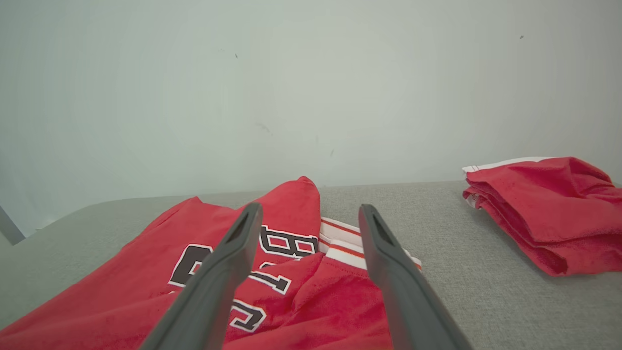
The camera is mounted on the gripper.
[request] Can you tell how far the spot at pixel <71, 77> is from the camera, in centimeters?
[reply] 62.1 cm.
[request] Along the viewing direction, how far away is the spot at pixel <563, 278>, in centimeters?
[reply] 19.1 cm.
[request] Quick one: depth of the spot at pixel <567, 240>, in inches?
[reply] 7.6 in.
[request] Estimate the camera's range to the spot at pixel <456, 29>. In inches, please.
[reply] 17.1 in.
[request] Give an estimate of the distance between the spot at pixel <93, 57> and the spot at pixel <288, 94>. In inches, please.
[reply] 19.6 in.
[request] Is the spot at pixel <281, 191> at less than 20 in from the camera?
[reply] Yep.
